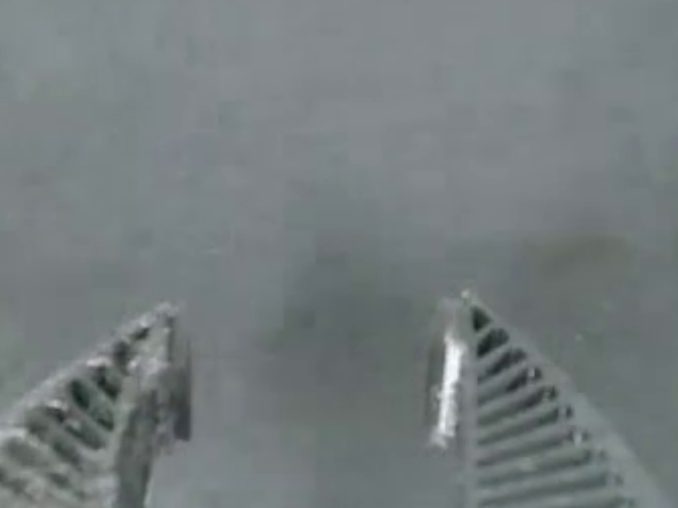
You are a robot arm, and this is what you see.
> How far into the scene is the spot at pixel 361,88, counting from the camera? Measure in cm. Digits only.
17.1
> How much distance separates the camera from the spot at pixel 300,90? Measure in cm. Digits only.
17.0
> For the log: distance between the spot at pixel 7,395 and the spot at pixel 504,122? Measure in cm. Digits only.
10.3
